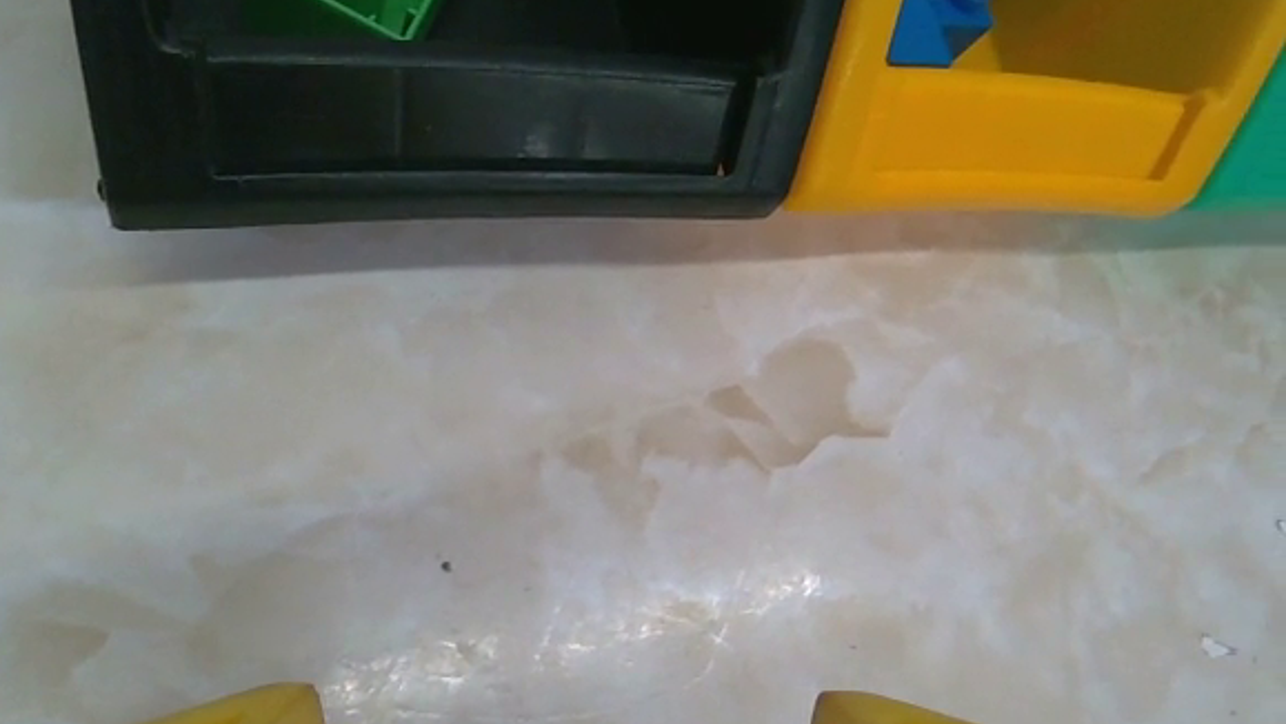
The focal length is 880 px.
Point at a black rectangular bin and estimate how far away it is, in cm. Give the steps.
Pixel: (623, 61)
Edges: (81, 51), (829, 51)
Size in the image = 829 − 81 = 748 px
Actual size ≈ 12.1 cm
Depth = focal length × actual size / size in the image = 880 × 12.1 / 748 = 14.2 cm
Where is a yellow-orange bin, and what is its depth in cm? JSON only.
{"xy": [1176, 27], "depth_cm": 20.6}
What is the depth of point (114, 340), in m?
0.151
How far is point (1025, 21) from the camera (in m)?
0.241
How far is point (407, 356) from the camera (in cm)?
16.8
